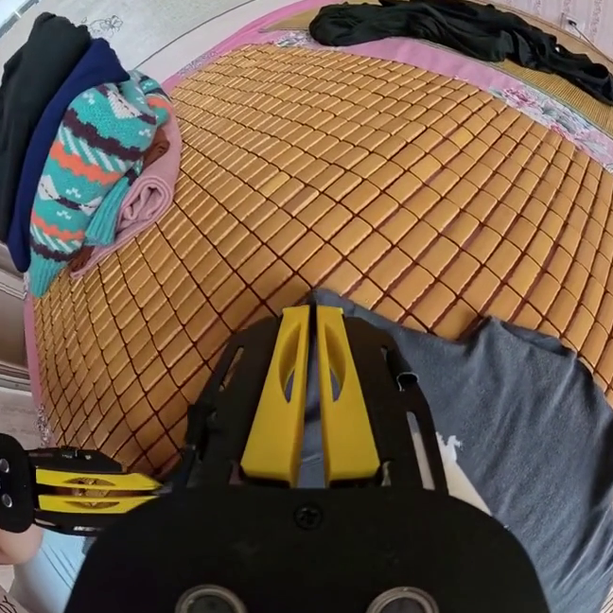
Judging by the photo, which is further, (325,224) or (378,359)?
(325,224)

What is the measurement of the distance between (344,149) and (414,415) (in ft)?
0.91

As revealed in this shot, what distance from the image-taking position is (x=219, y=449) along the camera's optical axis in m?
0.06

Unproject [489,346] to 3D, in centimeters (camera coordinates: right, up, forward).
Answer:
(12.9, -2.8, 16.0)

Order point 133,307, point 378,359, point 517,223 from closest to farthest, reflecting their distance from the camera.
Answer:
point 378,359, point 517,223, point 133,307

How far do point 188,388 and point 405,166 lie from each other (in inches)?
11.52

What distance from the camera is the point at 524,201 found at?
18.9 cm

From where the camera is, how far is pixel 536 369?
0.15 m

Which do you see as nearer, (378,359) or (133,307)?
(378,359)

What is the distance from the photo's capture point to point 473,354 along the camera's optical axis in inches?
6.38

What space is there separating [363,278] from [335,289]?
0.080ft

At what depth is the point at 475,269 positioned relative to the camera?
0.18 metres

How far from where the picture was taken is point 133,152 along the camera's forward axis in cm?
22.7

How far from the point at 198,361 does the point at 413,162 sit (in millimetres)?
281

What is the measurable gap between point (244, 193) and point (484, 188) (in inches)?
9.73

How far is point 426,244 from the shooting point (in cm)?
20.1

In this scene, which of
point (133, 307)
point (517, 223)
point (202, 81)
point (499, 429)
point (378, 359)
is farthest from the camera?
point (202, 81)

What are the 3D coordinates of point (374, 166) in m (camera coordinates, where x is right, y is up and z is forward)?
(0.067, 0.139, 0.239)

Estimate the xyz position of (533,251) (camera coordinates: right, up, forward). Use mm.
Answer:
(193, 48, 174)

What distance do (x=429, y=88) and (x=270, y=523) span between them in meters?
0.45

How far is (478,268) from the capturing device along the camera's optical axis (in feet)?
0.60

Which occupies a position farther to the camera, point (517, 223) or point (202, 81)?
point (202, 81)

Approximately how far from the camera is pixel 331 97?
0.998 ft
